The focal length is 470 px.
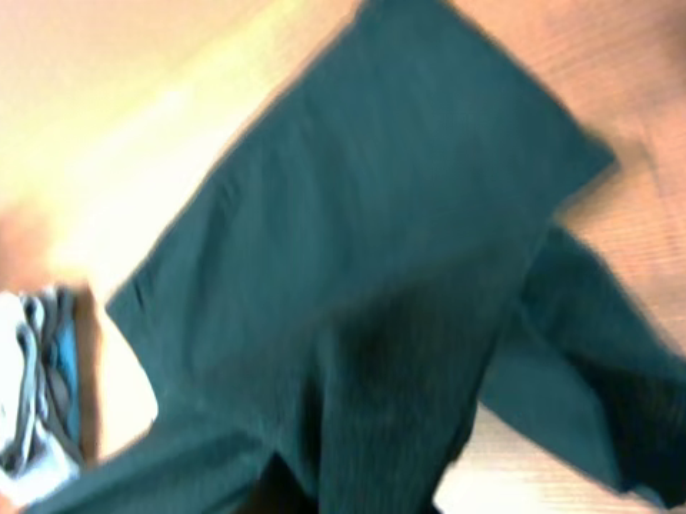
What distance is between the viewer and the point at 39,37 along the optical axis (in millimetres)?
483

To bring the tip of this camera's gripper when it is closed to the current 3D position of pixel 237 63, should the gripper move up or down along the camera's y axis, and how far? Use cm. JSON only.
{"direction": "up", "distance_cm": 25.5}

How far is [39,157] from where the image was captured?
699 mm

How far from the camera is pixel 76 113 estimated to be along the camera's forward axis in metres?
0.616

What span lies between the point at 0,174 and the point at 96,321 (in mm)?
314

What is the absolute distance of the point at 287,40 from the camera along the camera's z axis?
0.483 metres

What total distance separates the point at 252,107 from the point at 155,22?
141mm

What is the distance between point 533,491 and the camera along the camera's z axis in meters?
0.309

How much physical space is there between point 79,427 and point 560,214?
25.43 inches

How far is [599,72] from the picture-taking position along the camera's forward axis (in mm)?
316

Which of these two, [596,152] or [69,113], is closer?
[596,152]

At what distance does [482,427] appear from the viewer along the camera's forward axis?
33.3 cm

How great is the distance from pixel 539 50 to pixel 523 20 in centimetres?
2.9

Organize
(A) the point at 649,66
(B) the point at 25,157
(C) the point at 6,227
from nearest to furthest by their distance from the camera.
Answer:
(A) the point at 649,66, (B) the point at 25,157, (C) the point at 6,227

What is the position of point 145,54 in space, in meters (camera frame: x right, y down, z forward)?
(-0.235, -0.240, 0.541)

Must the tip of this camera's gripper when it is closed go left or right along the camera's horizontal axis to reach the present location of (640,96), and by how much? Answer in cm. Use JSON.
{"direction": "right", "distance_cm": 19.5}

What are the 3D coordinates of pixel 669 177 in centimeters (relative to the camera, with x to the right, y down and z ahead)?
(20.1, -4.9, 28.7)

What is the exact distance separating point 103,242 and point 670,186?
647 millimetres

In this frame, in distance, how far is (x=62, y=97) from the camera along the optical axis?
1.908 feet

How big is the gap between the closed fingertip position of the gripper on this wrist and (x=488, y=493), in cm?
28.4

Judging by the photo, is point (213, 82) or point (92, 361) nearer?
point (213, 82)

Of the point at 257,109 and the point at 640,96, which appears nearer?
the point at 640,96

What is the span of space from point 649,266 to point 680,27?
0.499 ft

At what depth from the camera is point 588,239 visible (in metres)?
0.309

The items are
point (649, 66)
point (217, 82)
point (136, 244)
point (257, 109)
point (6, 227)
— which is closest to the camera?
point (649, 66)

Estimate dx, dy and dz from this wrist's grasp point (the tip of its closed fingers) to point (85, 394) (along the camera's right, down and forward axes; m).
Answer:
(-0.353, 0.155, 0.533)

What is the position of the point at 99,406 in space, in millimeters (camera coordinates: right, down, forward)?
(-323, 198, 604)
